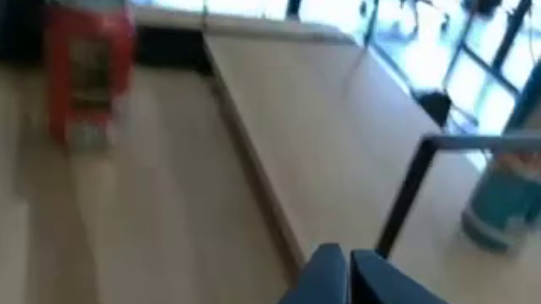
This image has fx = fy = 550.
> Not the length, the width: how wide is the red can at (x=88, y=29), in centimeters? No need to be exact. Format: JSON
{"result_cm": 6}
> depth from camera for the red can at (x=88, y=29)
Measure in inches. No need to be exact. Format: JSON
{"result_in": 15}
